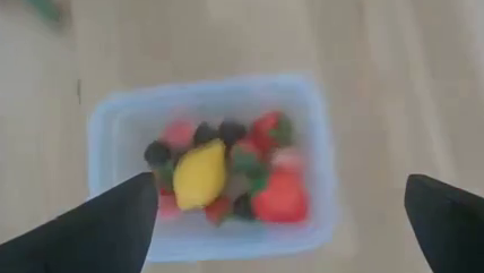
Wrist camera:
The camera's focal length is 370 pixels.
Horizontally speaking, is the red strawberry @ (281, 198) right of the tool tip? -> Yep
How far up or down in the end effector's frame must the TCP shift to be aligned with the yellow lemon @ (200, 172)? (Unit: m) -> 0.075 metres down
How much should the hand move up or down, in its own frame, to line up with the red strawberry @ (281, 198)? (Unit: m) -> 0.092 metres down
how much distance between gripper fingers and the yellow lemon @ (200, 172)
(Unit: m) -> 0.195 metres
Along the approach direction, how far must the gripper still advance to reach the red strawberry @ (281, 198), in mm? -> 161 millimetres
